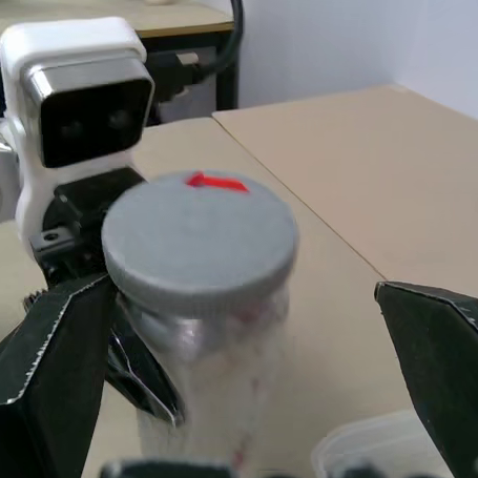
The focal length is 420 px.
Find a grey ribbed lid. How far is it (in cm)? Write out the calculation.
Pixel: (191, 251)
Endpoints: (106, 258), (296, 227)
Apparent size = sqrt((296 - 106)**2 + (258 - 227)**2) = 193 px
Real size ~ 4.5 cm
Distance from the camera = focal length * real size / apparent size = 420 * 4.5 / 193 = 9.8 cm
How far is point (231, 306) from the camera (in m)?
0.087
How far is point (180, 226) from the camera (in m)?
0.097
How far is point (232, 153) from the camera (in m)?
0.584
